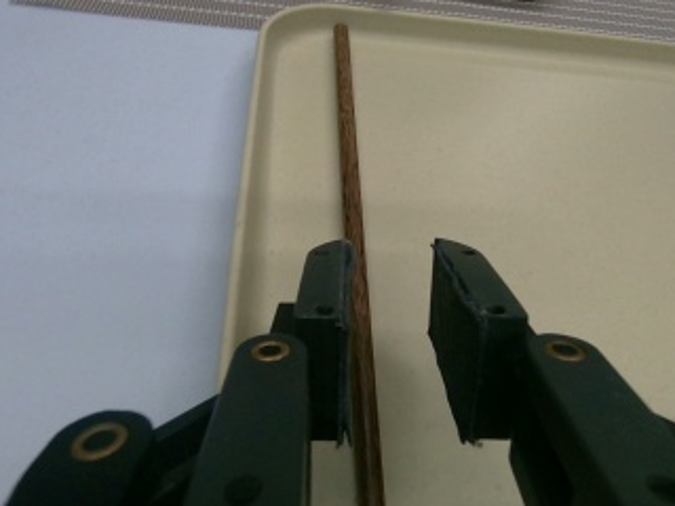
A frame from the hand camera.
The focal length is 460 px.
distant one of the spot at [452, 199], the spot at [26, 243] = spot at [452, 199]
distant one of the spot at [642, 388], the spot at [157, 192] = spot at [157, 192]
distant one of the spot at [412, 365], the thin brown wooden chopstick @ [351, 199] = thin brown wooden chopstick @ [351, 199]
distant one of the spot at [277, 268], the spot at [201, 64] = spot at [201, 64]
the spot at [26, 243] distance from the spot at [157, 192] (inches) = 1.5
